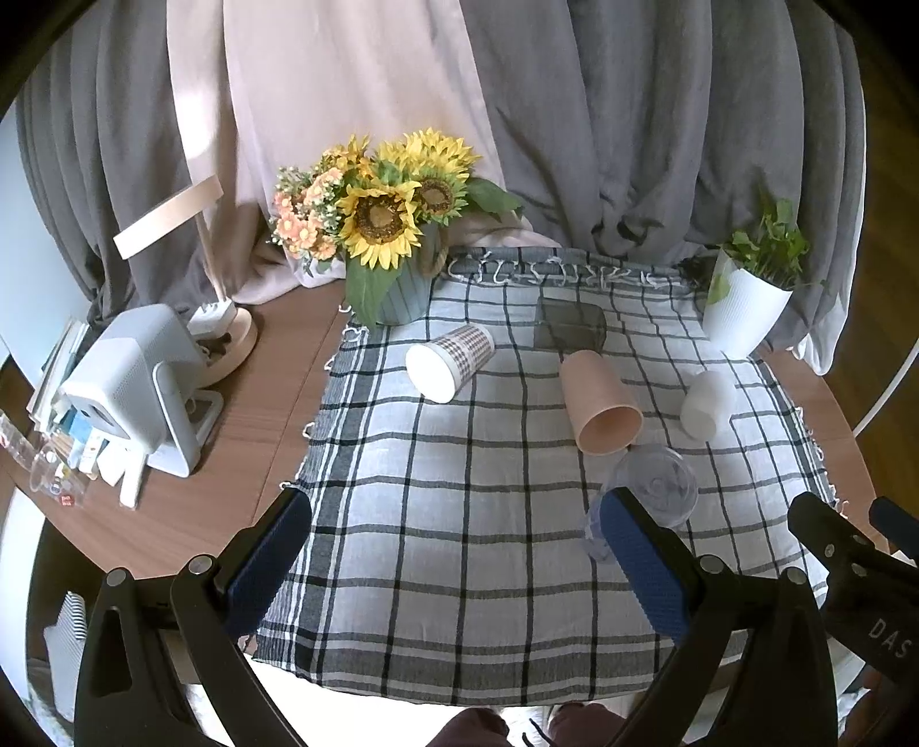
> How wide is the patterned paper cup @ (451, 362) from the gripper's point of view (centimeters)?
approx. 6.1 centimeters
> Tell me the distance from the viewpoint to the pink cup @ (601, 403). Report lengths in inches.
approx. 12.5 inches
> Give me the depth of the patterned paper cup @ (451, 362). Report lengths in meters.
approx. 0.382 meters
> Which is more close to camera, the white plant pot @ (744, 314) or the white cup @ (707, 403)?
the white cup
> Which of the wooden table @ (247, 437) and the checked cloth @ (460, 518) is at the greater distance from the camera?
the wooden table
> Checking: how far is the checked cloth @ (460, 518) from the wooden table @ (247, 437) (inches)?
approx. 11.5 inches
